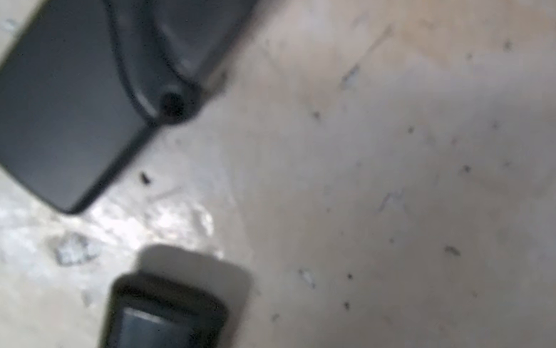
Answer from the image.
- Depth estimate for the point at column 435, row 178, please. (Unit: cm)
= 6.9
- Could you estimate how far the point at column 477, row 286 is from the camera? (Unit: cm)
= 7.3
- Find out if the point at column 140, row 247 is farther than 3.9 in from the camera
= no
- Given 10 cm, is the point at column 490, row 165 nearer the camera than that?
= yes
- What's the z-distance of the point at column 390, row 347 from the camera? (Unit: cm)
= 7.7
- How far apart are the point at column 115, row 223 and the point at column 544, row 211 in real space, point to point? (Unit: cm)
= 6.5
